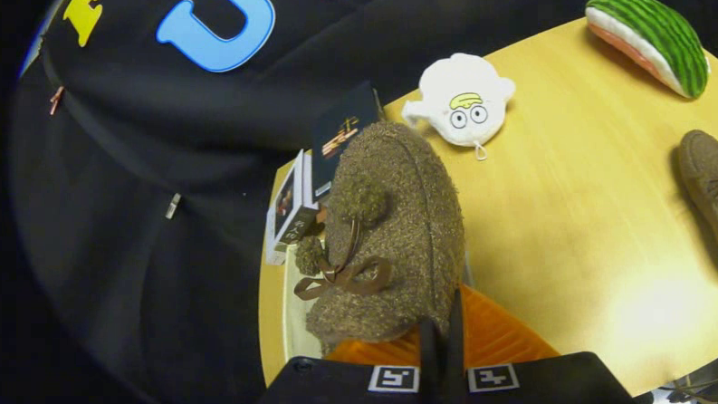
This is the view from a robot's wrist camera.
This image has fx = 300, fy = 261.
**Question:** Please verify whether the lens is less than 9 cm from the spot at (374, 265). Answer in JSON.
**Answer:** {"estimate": false}

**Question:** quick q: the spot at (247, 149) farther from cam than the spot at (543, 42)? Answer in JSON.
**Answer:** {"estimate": true}

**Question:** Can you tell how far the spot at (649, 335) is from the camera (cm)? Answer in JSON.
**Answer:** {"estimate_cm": 17.3}

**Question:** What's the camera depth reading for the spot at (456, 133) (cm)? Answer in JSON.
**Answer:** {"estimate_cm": 44.0}

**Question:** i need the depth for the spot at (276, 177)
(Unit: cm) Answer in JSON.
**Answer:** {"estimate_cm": 97.8}

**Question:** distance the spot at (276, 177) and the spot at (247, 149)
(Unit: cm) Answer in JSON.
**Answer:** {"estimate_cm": 14.8}

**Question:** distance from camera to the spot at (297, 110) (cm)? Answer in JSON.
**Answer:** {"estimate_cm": 80.0}

